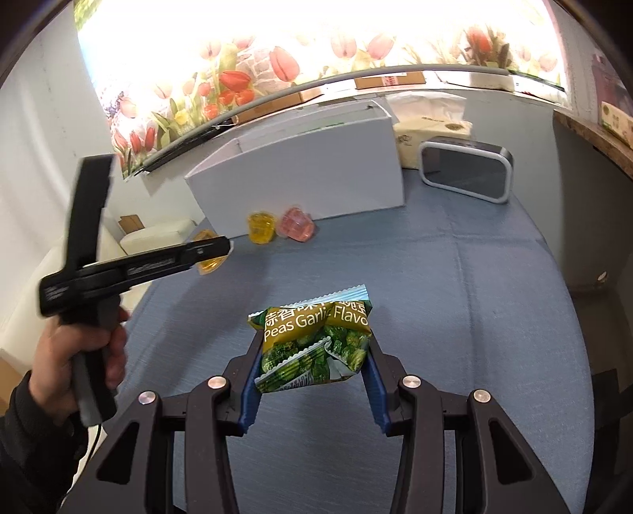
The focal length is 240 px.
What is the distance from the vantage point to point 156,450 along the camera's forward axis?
0.045m

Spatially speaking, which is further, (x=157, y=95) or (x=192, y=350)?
(x=157, y=95)

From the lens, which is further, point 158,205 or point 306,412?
point 158,205

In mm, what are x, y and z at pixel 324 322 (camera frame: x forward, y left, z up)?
(104, -5, -21)

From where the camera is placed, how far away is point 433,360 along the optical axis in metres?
0.152

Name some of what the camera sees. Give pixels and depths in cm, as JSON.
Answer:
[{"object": "green pea snack bag", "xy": [317, 339], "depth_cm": 10.2}, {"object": "grey-rimmed clock", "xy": [465, 170], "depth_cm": 25.1}, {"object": "tissue pack", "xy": [429, 133], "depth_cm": 29.3}]

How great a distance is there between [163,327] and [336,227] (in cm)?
25.6

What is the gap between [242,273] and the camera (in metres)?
0.290

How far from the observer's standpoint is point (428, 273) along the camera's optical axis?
20.8 cm

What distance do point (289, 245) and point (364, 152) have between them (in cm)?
14.6

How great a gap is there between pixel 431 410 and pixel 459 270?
0.175 metres

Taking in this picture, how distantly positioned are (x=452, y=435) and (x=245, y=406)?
13.3cm

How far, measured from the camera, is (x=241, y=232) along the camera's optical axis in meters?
0.356

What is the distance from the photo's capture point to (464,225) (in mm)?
235

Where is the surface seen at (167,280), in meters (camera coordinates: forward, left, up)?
(0.341, 0.231, -0.011)

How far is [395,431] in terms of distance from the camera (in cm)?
6.4

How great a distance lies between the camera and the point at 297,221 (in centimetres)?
28.7

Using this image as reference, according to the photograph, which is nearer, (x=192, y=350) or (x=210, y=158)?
(x=192, y=350)
